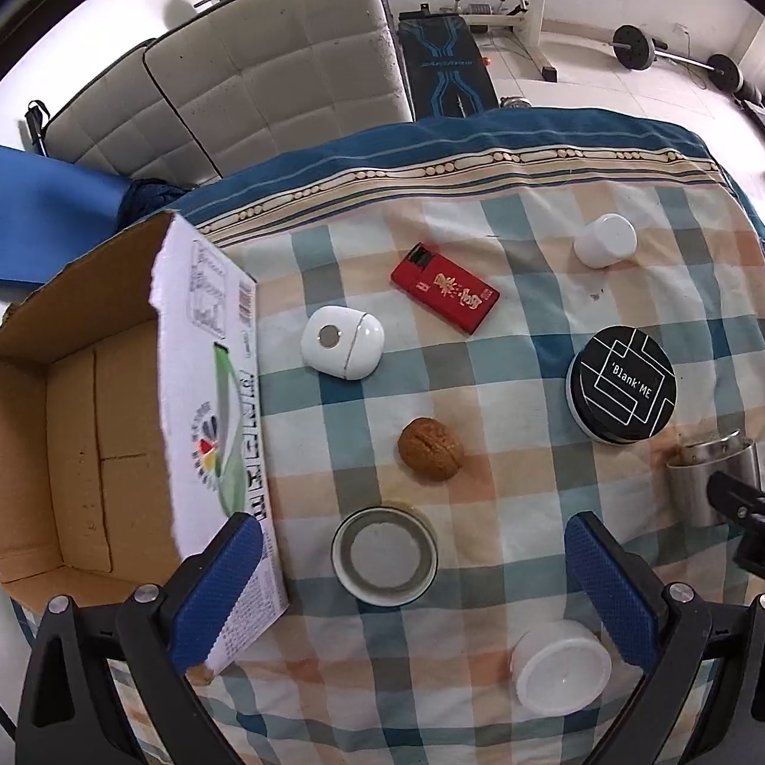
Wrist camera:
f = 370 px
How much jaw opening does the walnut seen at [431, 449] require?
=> 4.1 cm.
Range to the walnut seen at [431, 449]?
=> 21.0 cm.
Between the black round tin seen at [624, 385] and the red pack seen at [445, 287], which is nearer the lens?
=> The black round tin.
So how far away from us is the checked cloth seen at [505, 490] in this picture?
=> 22.3 cm.
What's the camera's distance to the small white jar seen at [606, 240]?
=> 18.8 cm.
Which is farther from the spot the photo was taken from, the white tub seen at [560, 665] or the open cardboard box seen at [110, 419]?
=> The open cardboard box.
